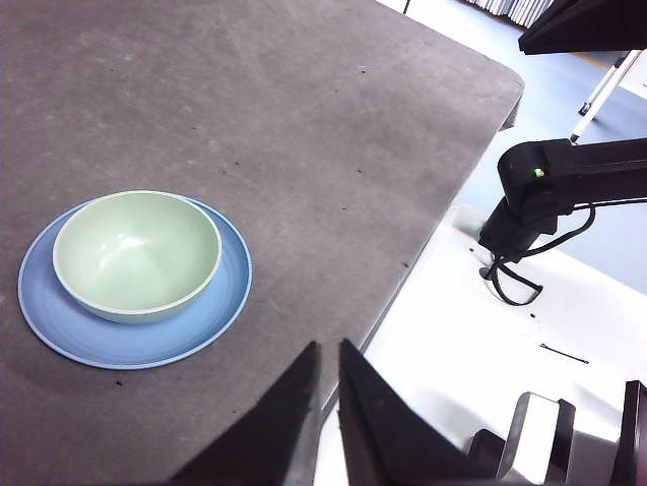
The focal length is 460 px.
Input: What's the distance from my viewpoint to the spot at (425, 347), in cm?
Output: 48 cm
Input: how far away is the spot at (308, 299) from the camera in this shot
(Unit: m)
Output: 0.48 m
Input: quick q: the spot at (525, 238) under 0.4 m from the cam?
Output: no
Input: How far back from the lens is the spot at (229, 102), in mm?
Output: 672 mm
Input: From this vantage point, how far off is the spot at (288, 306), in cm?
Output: 47 cm
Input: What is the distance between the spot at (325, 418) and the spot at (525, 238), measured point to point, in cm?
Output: 31 cm
